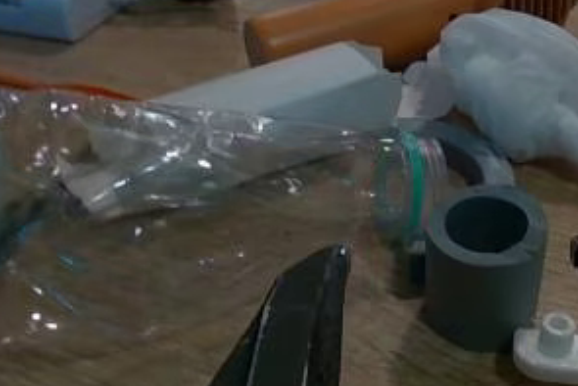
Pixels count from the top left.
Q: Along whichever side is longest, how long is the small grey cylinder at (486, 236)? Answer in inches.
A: Approximately 1.6 in.
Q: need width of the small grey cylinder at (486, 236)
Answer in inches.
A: Somewhere near 1.0 in.
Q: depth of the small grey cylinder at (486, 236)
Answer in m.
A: That's 0.200 m.
